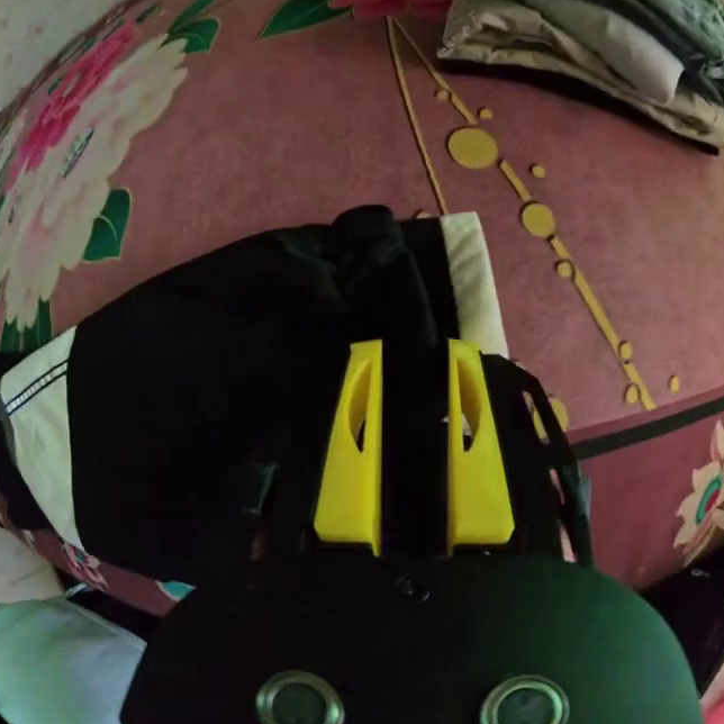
Distance of point x=598, y=390 relative to the bedspread seen at x=319, y=137? Tell me briefly.
Answer: ~386 mm
Can you tell how far point x=155, y=154 is from the camera? Answer in a sentence.
Answer: That's 342 mm.
So how far away from us is the bedspread seen at x=319, y=137 in this picture? Answer in a sentence.
Answer: Its depth is about 296 mm.
What distance separates point x=598, y=390 from the camera? Tell me briefly.
Answer: Depth: 233 mm.
Camera-to-point x=210, y=216 range? Tell me briefly.
Answer: About 311 mm from the camera.
